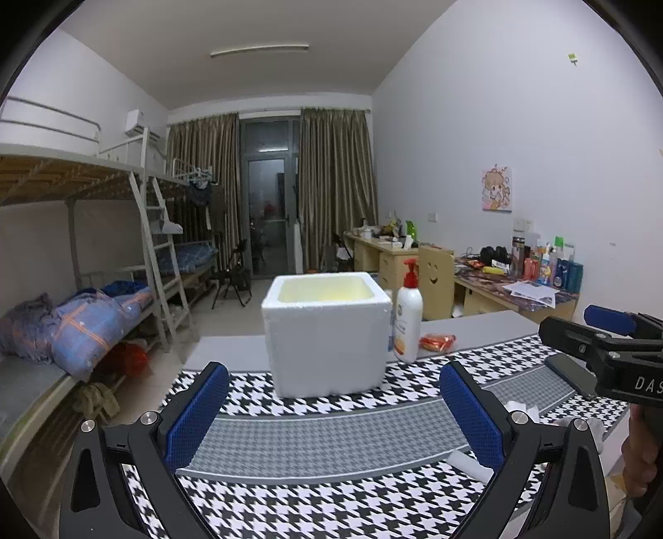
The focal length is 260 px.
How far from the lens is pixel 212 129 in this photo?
10.039 ft

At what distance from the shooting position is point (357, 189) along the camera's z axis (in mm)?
3721

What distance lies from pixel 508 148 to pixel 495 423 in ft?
5.91

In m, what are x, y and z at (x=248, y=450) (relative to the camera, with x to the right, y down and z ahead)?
(-0.110, 0.209, 0.270)

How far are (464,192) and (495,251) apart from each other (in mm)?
710

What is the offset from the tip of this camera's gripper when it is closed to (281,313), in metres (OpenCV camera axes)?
(-0.067, -0.002, 0.202)

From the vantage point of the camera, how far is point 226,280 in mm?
3294

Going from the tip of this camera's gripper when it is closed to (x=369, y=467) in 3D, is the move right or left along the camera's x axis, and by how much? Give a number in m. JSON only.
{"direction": "right", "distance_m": 0.044}

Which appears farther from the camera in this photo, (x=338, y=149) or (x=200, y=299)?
(x=338, y=149)

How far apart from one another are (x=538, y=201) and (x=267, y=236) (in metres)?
3.61

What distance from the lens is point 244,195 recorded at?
360.0 cm

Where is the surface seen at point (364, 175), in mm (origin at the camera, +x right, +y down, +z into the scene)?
(478, -1762, 3673)

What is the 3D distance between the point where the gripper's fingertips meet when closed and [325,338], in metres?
0.22

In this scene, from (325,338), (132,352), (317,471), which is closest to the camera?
(317,471)

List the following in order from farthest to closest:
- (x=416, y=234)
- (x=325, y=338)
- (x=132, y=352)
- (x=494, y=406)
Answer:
(x=416, y=234) → (x=132, y=352) → (x=325, y=338) → (x=494, y=406)

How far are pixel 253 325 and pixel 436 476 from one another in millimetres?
2364

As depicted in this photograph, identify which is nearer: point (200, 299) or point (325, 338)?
point (325, 338)

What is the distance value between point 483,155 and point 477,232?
58.4cm

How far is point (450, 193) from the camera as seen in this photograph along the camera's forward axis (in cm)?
192.2

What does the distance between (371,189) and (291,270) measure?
5.950 feet

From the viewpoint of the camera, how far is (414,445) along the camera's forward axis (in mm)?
275

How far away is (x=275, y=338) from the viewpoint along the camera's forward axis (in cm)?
34.2

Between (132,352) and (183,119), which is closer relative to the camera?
(132,352)

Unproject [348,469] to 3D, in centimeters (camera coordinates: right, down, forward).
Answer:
(1.8, 21.3, 24.7)

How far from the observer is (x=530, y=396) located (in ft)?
1.03

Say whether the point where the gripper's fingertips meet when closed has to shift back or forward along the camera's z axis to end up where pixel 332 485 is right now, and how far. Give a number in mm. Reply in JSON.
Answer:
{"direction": "forward", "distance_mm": 94}

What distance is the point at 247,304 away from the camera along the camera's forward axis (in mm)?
2930
